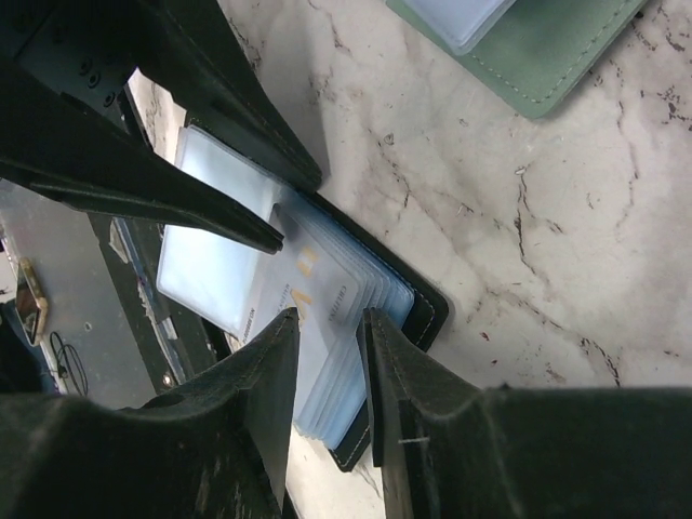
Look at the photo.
[INFO] the pale green case @ (532, 58) along-axis offset from fingertips (mm): 21
[INFO] lateral correction for the pale green case @ (532, 58): right
